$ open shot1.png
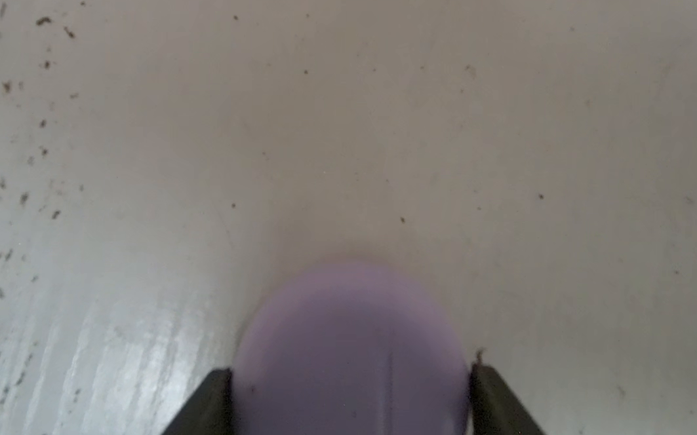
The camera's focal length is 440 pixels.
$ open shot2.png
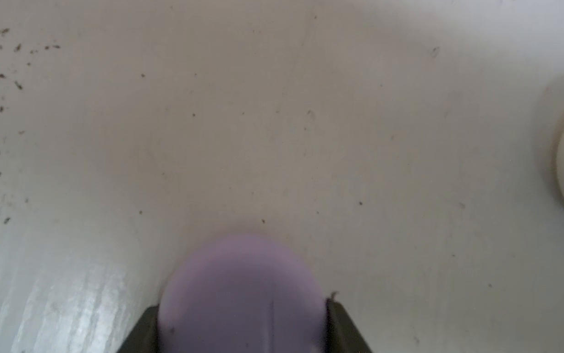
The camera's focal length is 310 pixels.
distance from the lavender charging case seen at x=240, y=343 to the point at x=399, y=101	92 millimeters
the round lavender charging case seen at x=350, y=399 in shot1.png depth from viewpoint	91 millimeters
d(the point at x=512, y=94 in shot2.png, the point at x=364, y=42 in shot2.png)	62 millimeters
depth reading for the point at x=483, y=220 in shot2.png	127 millimeters
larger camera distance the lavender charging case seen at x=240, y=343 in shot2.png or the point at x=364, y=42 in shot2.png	the point at x=364, y=42 in shot2.png
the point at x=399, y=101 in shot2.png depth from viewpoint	117 millimeters
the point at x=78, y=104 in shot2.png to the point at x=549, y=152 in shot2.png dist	173 millimeters
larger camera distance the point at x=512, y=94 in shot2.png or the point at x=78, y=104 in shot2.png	the point at x=512, y=94 in shot2.png
